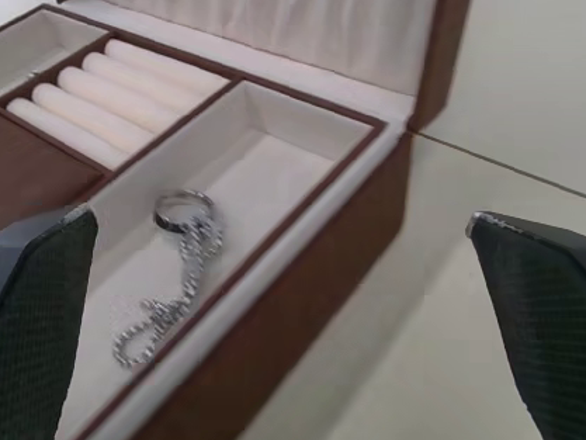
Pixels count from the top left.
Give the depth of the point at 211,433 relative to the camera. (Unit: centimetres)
About 16.3cm.
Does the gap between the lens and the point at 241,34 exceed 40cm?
No
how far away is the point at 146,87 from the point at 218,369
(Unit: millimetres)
Roughly 136mm in a straight line.
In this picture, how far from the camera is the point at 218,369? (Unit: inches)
6.0in or so.
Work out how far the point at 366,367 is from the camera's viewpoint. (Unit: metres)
0.197m or so.
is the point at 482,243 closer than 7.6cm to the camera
No
